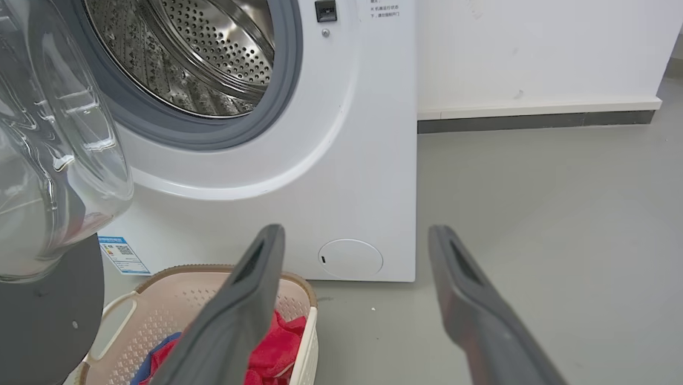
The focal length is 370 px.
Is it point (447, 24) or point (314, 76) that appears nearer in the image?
point (314, 76)

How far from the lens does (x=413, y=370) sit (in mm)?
563

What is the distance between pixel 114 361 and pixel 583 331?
726 mm

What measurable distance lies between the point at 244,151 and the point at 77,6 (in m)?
0.287

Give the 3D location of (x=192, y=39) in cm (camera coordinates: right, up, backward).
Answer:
(-32.1, 32.7, -80.7)

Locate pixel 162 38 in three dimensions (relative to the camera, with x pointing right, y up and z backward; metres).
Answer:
(-0.372, 0.320, -0.781)

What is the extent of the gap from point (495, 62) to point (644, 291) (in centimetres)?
64.4

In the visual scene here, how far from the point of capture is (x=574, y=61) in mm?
944

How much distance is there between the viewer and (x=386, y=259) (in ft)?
2.046

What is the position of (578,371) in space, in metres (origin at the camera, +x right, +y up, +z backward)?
(0.360, -0.272, -0.523)

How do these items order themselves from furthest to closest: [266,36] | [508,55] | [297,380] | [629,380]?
1. [508,55]
2. [266,36]
3. [629,380]
4. [297,380]

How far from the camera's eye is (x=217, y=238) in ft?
2.112

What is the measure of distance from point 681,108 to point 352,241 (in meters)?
1.129

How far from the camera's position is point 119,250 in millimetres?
711

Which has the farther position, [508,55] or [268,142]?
[508,55]

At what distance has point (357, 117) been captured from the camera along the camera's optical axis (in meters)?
0.462

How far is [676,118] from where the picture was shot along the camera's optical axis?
1005 millimetres

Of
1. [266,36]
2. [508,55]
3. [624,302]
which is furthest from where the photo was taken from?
[508,55]

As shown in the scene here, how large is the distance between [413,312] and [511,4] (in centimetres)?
75.9

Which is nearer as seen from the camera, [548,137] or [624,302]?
[624,302]

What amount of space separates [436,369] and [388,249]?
0.204 meters

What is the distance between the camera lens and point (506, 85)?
1005mm

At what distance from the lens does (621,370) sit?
51.5 centimetres
